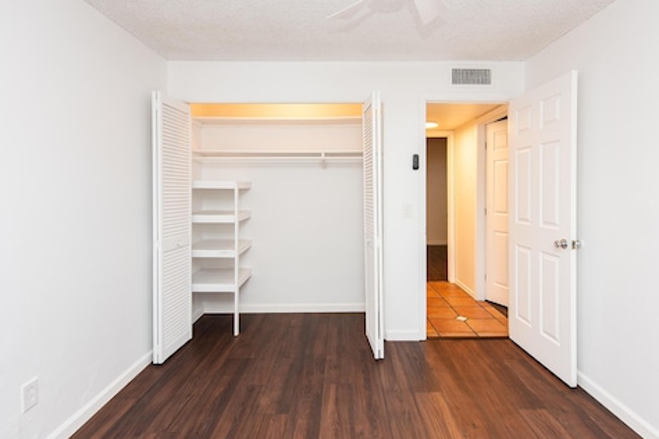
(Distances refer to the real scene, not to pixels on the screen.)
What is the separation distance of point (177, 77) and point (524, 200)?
3.15 metres

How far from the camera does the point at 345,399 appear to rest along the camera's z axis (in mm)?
2531

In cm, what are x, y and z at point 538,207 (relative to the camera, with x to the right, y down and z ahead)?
(158, -9, 283)

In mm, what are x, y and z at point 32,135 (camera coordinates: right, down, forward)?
(-1451, -420, 1944)

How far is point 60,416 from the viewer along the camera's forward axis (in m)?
2.21

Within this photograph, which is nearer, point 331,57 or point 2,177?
point 2,177

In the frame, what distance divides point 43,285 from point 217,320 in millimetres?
2171

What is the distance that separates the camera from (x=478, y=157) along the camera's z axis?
14.8 feet

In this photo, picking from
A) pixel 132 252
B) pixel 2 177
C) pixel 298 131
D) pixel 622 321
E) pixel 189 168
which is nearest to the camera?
pixel 2 177

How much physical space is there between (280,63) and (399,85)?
1.08 m

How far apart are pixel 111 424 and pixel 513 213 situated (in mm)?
3187

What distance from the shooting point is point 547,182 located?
2.70m

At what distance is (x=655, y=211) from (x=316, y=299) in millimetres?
3105

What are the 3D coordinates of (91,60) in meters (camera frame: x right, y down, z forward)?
(-1.45, -0.98, 2.37)

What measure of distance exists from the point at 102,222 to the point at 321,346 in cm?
192

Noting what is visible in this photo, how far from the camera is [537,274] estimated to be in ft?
9.51

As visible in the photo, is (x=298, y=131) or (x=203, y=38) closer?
(x=203, y=38)

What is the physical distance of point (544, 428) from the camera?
218 centimetres

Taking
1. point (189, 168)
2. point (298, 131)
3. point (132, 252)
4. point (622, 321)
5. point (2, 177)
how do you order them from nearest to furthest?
point (2, 177)
point (622, 321)
point (132, 252)
point (189, 168)
point (298, 131)

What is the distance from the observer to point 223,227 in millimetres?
4134

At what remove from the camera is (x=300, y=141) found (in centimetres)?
415

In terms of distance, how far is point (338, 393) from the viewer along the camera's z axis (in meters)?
2.60

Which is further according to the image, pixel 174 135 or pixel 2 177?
pixel 174 135
